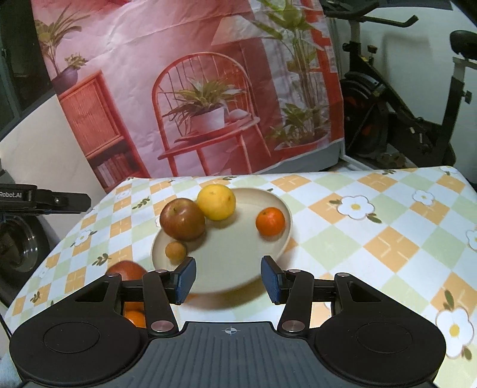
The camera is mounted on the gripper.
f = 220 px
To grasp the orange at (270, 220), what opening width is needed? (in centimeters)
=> 3.8 centimetres.
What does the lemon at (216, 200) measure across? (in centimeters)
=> 5.1 centimetres.
